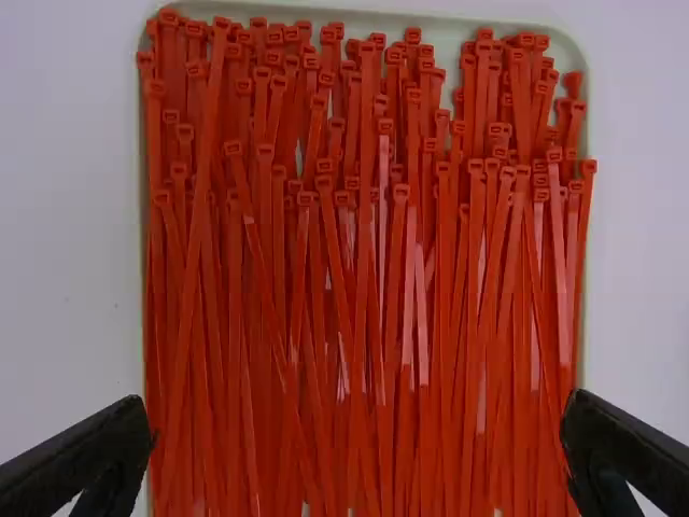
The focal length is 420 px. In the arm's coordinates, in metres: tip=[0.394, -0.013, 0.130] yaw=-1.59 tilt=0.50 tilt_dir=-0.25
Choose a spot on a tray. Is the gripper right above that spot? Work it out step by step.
Tray: at (578, 64)
Spot straight below the gripper: (324, 330)
Offset right in the image ≈ 0.158 m
Offset up in the image ≈ 0.160 m
Image right, in the arm's axes = (cos(yaw), sin(yaw)) = (cos(-1.59), sin(-1.59)) = (-0.019, -1.000)
Image up, in the arm's axes = (-sin(yaw), cos(yaw)) = (1.000, -0.019)
Move = offset right · image right + offset up · image up = 0.158 · (-0.019, -1.000) + 0.160 · (1.000, -0.019) = (0.157, -0.161) m
Goal = tip + move = (0.394, -0.013) + (0.157, -0.161) = (0.551, -0.174) m
Distance to move = √(0.157² + (-0.161)²) = 0.225 m
Lined up (within 0.02 m)? 0.225 ≥ 0.02, so no
